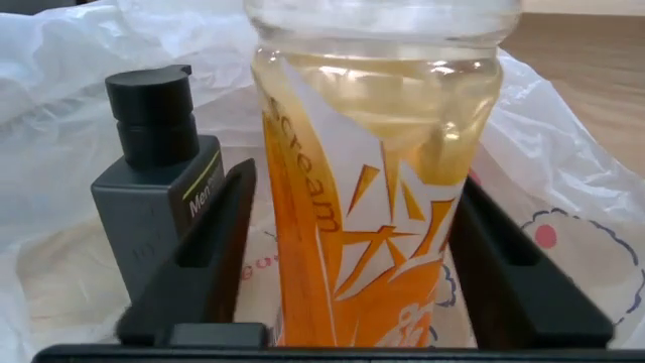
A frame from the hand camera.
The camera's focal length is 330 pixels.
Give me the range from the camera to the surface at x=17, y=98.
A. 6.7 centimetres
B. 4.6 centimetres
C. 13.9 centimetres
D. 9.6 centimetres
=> C
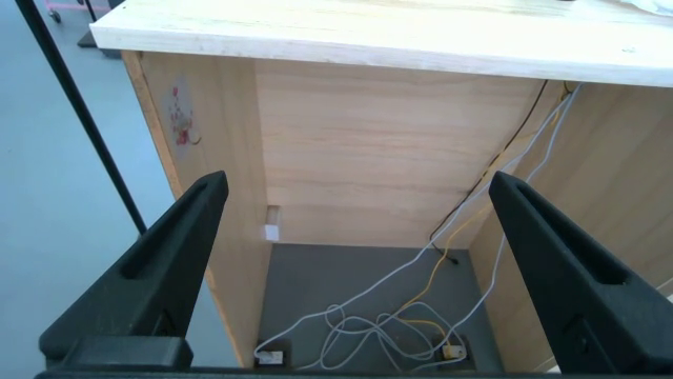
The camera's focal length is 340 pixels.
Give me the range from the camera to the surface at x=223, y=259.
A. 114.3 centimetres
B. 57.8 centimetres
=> B
